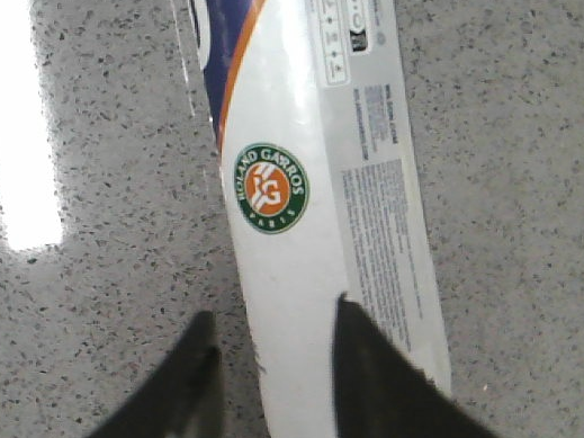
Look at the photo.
For the point at [330, 257] versus the point at [553, 80], the deeper object is the point at [553, 80].
Taking depth into account, the point at [446, 91] and the point at [200, 219] are 0.12 m apart.
The distance between the lens and the point at [446, 91] is 0.25 m.
The range offset of the point at [524, 171] beyond the point at [119, 214] is 0.05 m.
Seen from the camera, the point at [448, 79] lies at a depth of 0.25 m.
